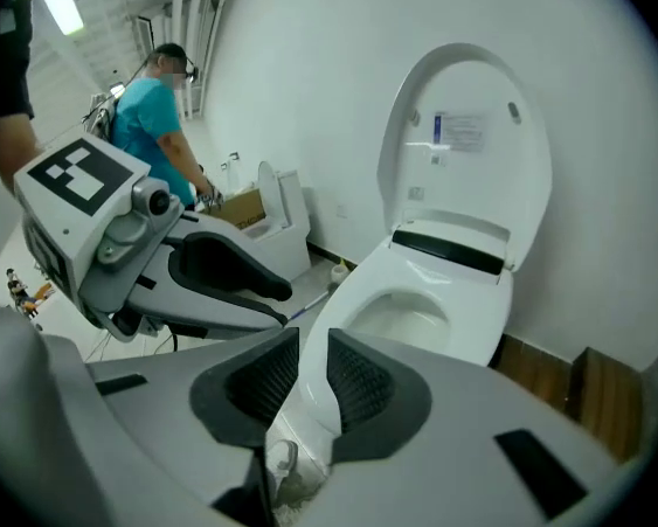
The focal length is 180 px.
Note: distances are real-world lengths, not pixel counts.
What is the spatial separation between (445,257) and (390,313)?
0.248 m

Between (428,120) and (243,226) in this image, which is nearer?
(428,120)

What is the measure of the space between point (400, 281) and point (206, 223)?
0.463 metres

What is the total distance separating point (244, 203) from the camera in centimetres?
122.1

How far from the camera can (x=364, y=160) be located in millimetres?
712

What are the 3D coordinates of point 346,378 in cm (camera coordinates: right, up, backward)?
(1.1, -6.7, -9.7)

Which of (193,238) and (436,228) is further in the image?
(436,228)

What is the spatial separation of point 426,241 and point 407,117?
36.2 centimetres

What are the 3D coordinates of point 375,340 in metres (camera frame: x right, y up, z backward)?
(0.026, -0.042, -0.093)

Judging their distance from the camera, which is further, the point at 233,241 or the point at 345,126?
the point at 345,126

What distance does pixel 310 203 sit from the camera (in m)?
1.232

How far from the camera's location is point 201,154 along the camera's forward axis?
301.5 cm

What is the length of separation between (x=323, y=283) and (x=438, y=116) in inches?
42.30

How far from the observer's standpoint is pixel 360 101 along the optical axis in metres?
0.549

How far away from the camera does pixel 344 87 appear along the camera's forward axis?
0.554 meters

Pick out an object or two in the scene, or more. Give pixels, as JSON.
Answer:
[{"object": "seat ring", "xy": [348, 292]}]

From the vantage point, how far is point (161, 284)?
0.264 ft

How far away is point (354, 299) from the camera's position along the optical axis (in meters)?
0.471
